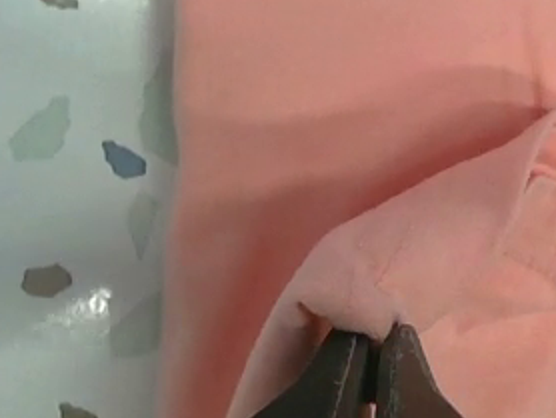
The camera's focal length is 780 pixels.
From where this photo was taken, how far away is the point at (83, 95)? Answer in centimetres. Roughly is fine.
18
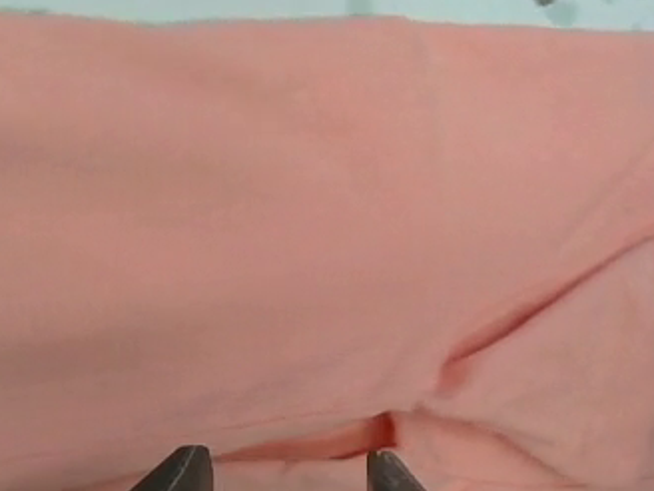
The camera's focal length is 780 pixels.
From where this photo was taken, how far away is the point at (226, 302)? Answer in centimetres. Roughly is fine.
21
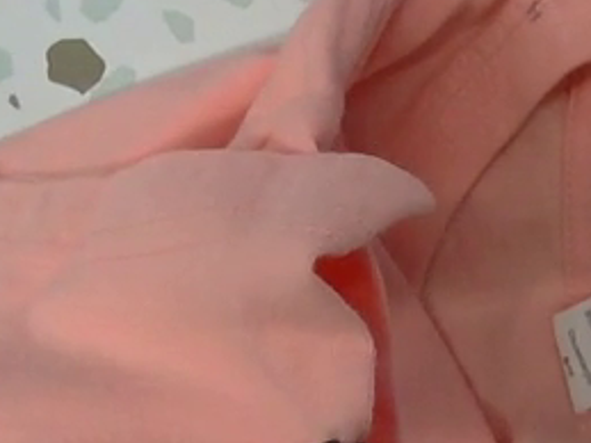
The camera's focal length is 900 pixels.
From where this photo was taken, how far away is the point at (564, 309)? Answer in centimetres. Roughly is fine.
22
